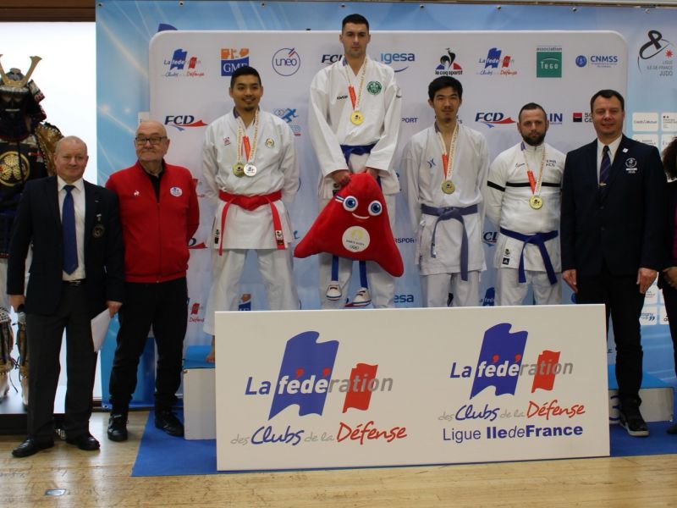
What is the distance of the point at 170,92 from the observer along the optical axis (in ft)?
15.2

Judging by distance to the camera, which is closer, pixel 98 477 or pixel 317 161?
pixel 98 477

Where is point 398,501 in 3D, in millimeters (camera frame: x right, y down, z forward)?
(244, 1011, 3045)

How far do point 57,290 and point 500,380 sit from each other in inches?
84.0

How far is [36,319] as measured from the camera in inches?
142

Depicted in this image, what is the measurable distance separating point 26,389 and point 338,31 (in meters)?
2.82

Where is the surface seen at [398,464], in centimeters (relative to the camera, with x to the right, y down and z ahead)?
(27, 96, 339)

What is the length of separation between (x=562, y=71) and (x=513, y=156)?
884 millimetres

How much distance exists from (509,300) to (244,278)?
1.67 m

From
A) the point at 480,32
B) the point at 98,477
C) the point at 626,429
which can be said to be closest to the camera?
the point at 98,477

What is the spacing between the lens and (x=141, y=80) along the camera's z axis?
4.73 metres

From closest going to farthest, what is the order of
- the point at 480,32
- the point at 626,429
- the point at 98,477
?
the point at 98,477, the point at 626,429, the point at 480,32

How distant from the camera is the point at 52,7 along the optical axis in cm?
483

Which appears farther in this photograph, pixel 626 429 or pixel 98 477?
pixel 626 429

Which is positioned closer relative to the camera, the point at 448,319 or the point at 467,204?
the point at 448,319

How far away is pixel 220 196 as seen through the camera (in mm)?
4285

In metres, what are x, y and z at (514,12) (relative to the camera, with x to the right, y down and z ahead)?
(1.17, -1.61, 4.96)

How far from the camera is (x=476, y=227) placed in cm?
437

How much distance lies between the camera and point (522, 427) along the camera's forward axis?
3451 mm

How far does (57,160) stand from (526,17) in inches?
124

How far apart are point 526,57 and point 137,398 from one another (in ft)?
10.9

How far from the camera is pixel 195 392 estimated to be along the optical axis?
3965 mm

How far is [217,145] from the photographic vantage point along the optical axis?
14.0 feet
